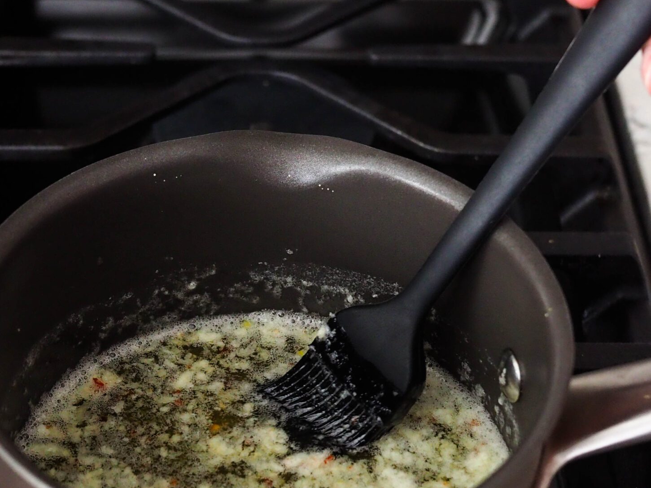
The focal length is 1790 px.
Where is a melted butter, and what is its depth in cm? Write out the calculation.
Pixel: (240, 457)
Endpoints: (27, 429), (488, 474)
Span in pixels = √((488 − 27)² + (474 − 429)²) = 463 px
Physical span ≈ 14.0 cm
Distance from the camera = focal length × physical span ÷ span in pixels = 1790 × 14.0 ÷ 463 = 54.1 cm
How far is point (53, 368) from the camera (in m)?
0.553
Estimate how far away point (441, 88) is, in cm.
68.5
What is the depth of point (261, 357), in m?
0.580
